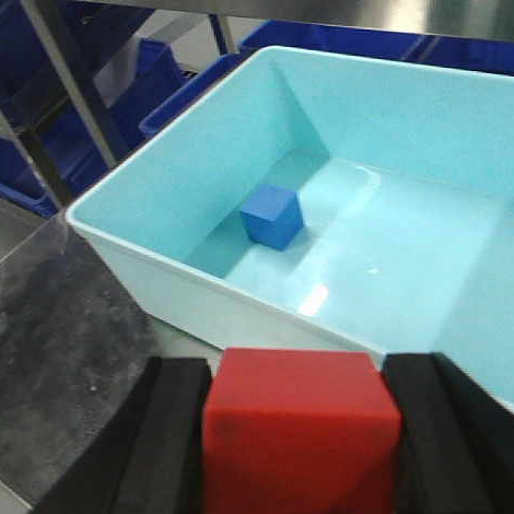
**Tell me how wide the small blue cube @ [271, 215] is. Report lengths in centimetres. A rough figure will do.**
Roughly 5 cm

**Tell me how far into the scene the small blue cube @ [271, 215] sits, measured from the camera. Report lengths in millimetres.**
Roughly 405 mm

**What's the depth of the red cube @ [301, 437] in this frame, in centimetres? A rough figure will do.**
Roughly 9 cm

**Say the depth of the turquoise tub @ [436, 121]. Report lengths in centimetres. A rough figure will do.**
Roughly 41 cm

